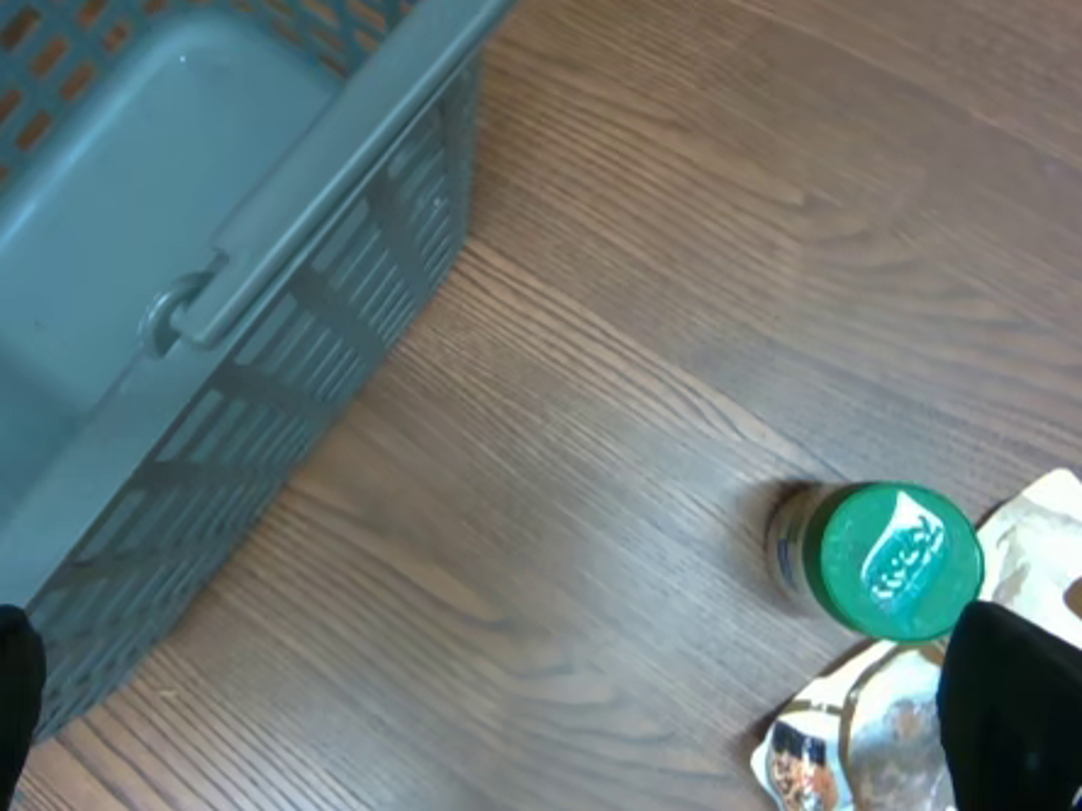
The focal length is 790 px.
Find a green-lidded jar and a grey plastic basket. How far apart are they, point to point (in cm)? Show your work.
Green-lidded jar: pixel (871, 544), depth ~ 32.3 cm
Grey plastic basket: pixel (76, 169), depth ~ 44.4 cm
Gap in the image plane ~ 42.8 cm
Depth gap = 44.4 - 32.3 = 12.1 cm
Straight-line distance = sqrt(gap in the image plane**2 + depth gap**2) = sqrt(42.8**2 + 12.1**2) = 44.5 cm
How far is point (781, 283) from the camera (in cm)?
43.3
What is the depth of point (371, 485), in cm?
43.5
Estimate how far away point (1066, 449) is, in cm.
40.5
